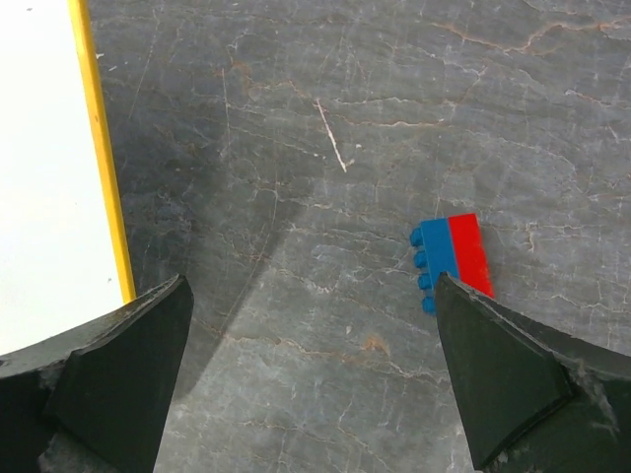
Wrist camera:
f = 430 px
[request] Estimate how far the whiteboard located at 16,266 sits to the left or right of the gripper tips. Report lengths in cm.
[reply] 17.1 to the left
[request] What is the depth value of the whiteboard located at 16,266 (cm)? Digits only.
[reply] 24.2
